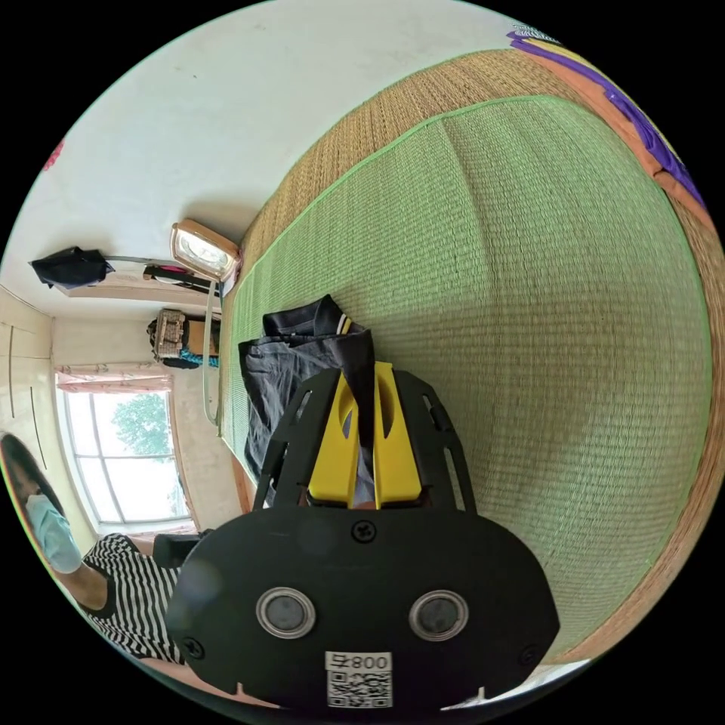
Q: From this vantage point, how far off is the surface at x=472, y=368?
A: 185 mm
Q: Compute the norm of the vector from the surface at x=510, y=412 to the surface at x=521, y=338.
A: 66 mm
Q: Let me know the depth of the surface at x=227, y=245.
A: 821 mm
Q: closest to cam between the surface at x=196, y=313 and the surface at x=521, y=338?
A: the surface at x=521, y=338
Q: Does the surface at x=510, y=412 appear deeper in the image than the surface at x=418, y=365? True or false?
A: false
